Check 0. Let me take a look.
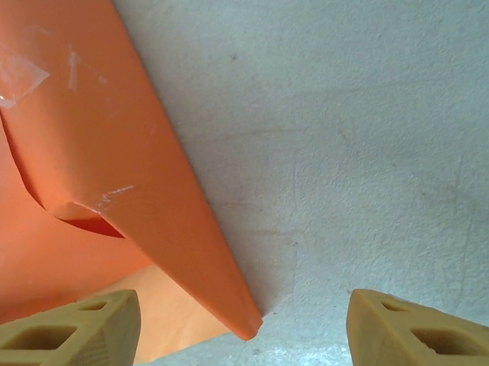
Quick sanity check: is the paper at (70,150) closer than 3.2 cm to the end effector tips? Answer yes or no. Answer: No.
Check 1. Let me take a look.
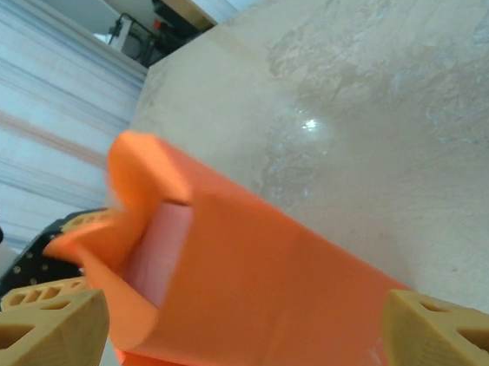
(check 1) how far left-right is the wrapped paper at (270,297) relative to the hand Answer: Right: 1.1 cm.
